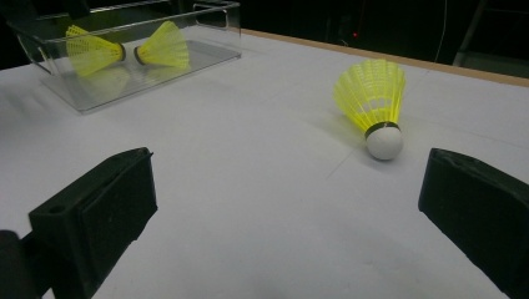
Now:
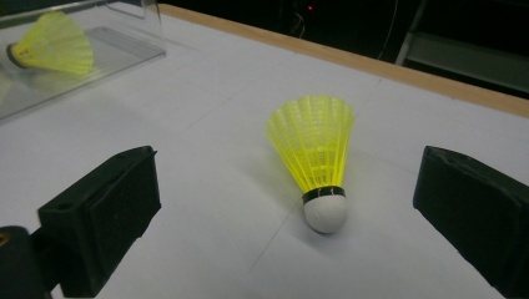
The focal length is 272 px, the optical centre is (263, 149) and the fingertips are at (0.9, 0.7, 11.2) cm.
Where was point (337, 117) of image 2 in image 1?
[392, 75]
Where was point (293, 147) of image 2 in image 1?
[357, 97]
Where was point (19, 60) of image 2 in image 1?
[141, 57]
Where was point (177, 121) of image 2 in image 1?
[256, 97]
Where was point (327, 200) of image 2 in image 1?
[386, 130]
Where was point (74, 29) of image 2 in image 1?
[178, 36]
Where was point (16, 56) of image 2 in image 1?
[140, 55]
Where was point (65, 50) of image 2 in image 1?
[170, 51]
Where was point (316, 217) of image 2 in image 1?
[377, 142]
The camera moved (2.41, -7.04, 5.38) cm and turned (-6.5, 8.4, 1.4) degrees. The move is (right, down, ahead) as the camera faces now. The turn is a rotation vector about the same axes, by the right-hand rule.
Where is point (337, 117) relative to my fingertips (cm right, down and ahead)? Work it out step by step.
Same point in image 1: (392, 75)
Lens distortion: small
Corrected for the turn = (392, 75) rotated by (6.5, -8.4, -1.4) degrees = (348, 43)
Parallax in y = 43 - 117 = -74 px
Pixels from centre = 43 - 149 = -106 px
Depth = (focal length · move down - pixels from centre · move ahead) / parallax = (272 · (-7.04) - (-106) · 5.38) / (-74) = (-1914.88 - (-570.28)) / (-74) = -1344.6 / (-74) = 18.2 cm
Right of the camera = (x - centre x) · depth / focal length = (337 - 263) · 18.2 / 272 = 5.0 cm
Down from the camera = (y - centre y) · depth / focal length = (117 - 149) · 18.2 / 272 = -2.1 cm
From the fingertips = (right, down, depth) - fingertips = (5.0, -2.1, 18.2) - (0.9, 0.7, 11.2) = (4.1, -2.8, 7.0) cm
Is that point where the fingertips would close? no
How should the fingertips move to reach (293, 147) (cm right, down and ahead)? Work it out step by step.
Same point in image 1: (357, 97)
Lens distortion: small
Corrected for the turn = (357, 97) rotated by (6.5, -8.4, -1.4) degrees = (315, 65)
Parallax in y = 65 - 147 = -82 px
Pixels from centre = 65 - 149 = -84 px
Depth = (focal length · move down - pixels from centre · move ahead) / parallax = (272 · (-7.04) - (-84) · 5.38) / (-82) = (-1914.88 - (-451.92)) / (-82) = -1462.96 / (-82) = 17.8 cm
Right of the camera = (x - centre x) · depth / focal length = (293 - 263) · 17.8 / 272 = 2.0 cm
Down from the camera = (y - centre y) · depth / focal length = (147 - 149) · 17.8 / 272 = -0.1 cm
From the fingertips = (right, down, depth) - fingertips = (2.0, -0.1, 17.8) - (0.9, 0.7, 11.2) = (1.1, -0.8, 6.6) cm
Is that point where the fingertips would close? no
